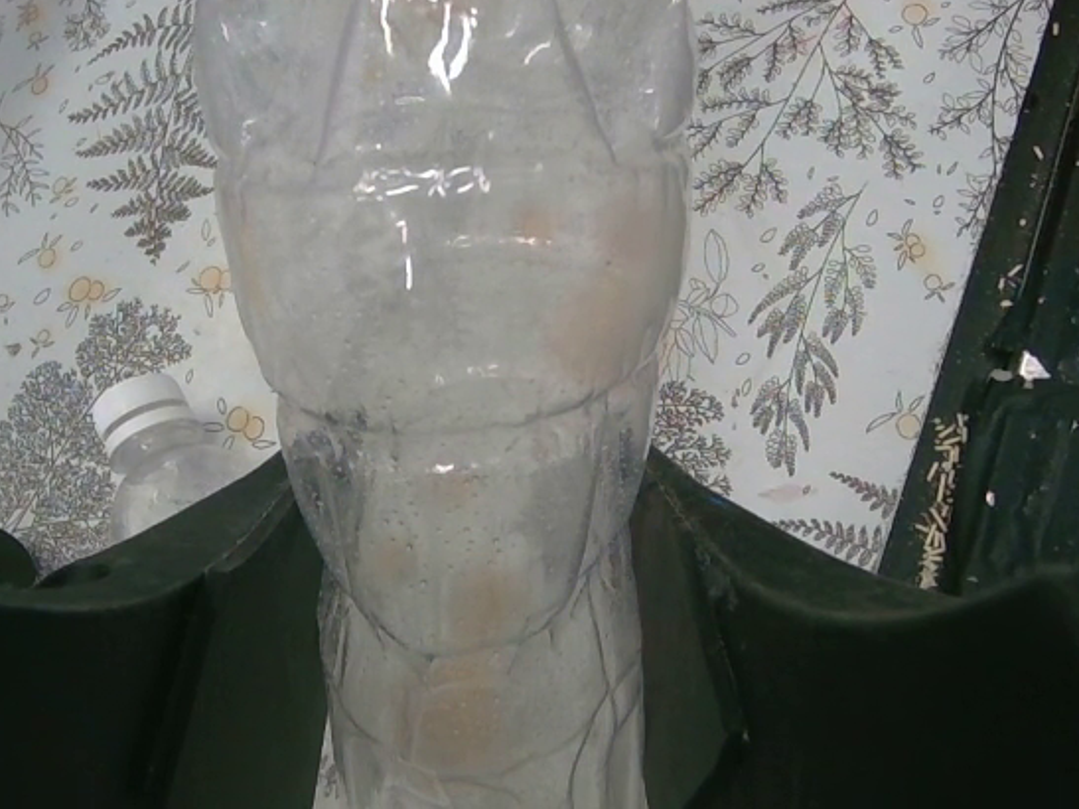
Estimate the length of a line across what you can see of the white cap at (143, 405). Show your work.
Real size ≈ 2.9 cm
Edges: (97, 427), (179, 390)
Apparent size = √((179 - 97)² + (427 - 390)²) = 90 px
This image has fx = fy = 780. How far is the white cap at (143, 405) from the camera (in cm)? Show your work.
Depth = focal length × real size / apparent size = 780 × 2.9 / 90 = 25.1 cm
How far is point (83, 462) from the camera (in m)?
0.305
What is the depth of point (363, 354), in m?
0.103
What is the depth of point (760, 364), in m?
0.271
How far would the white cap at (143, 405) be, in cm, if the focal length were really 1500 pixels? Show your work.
Depth = focal length × real size / apparent size = 1500 × 2.9 / 90 = 48.3 cm
